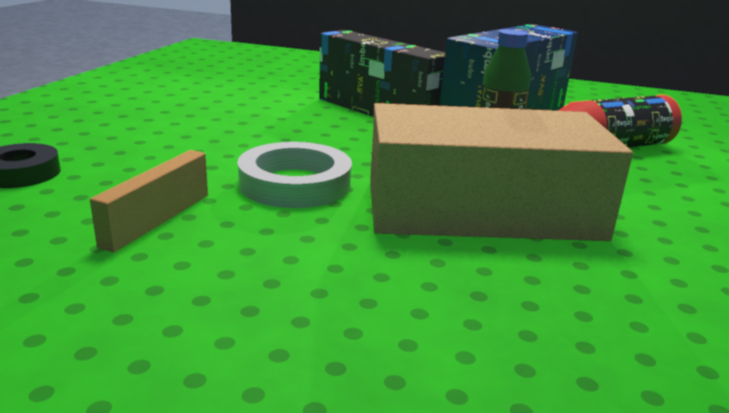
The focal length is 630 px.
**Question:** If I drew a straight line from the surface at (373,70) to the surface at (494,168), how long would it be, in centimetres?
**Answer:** 34 cm

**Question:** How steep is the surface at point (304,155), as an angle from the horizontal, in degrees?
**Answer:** 90 deg

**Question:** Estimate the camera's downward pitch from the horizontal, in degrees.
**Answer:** 25 deg

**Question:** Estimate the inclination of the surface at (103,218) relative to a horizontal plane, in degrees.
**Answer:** 90 deg

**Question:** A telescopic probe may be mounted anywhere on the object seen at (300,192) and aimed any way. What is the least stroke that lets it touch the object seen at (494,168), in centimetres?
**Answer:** 2 cm

